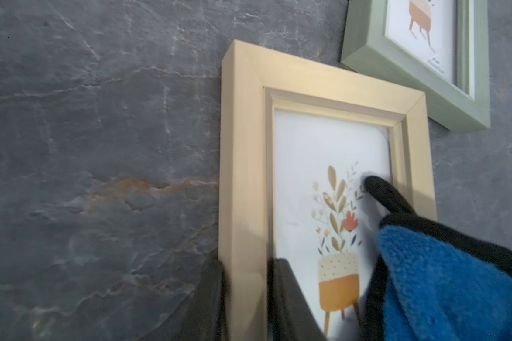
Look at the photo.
Check whether the blue plush cloth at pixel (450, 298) sits less than 2 in away from the jaw tips. Write 1 for yes and 0 for no.

0

